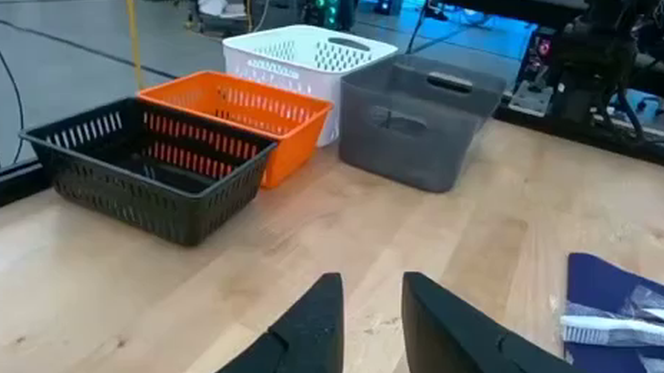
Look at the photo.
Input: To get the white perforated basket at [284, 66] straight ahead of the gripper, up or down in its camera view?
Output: up
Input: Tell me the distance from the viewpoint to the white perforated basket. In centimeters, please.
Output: 45.8
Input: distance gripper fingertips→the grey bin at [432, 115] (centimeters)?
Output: 32.4
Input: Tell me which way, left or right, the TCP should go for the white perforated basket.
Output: left
